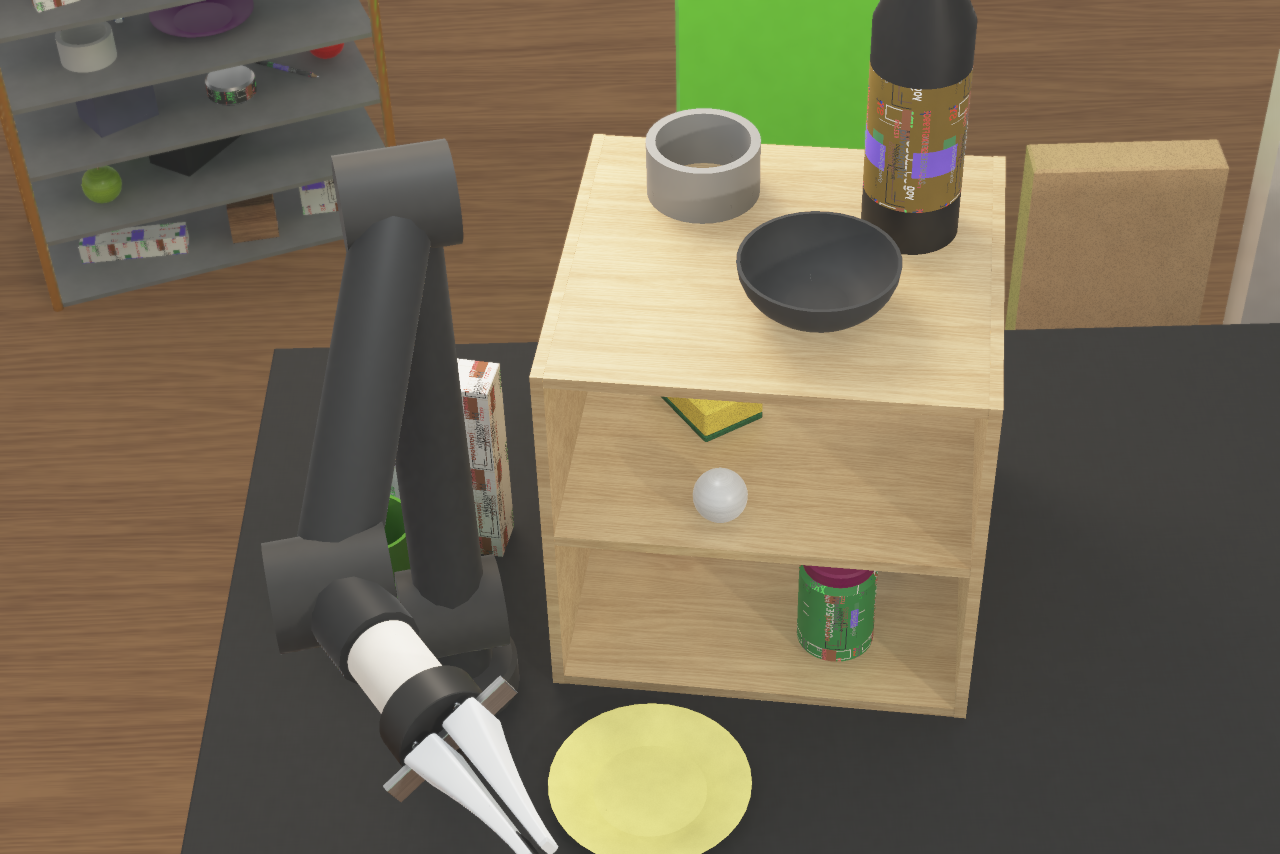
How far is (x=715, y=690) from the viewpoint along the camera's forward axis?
172.8 centimetres

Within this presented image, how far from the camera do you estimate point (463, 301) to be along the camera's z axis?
11.949 ft

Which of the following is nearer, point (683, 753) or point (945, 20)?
point (945, 20)

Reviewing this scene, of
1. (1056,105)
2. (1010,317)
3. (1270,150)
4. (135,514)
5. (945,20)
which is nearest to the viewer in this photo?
(945,20)

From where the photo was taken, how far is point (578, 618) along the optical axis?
178.9 cm

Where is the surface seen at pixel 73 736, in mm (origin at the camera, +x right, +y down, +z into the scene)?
(-791, 432, 2934)

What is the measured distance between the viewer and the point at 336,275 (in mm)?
3706

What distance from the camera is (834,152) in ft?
5.673

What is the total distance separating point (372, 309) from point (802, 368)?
0.319m

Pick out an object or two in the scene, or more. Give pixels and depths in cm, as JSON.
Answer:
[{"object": "ball", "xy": [720, 495], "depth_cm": 161.1}, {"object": "plate", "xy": [649, 782], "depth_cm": 166.3}]

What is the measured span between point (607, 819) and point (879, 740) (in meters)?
0.232

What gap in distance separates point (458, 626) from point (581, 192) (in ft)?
1.186

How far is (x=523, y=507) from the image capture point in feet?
6.251

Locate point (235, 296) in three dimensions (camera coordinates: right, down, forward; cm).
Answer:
(-70.6, -22.8, 366.8)

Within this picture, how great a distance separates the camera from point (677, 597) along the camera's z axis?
1804 mm

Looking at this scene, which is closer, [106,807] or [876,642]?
[876,642]

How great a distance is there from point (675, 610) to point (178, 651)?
144.8 centimetres

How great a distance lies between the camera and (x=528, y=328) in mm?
3582
